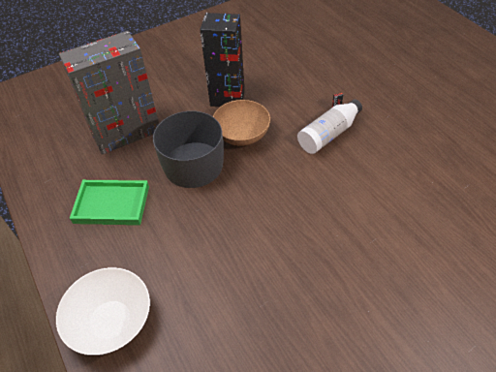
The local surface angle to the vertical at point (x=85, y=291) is 44 degrees.
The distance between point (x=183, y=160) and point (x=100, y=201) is 0.188 metres.
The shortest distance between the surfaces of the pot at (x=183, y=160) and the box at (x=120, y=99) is 0.059 metres.
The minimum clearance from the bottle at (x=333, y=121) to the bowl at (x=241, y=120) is 0.059 metres.
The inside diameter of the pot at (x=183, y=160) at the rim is 0.126 metres.
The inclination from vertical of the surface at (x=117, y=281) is 44 degrees.
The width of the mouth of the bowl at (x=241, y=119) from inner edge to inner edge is 0.114 metres.
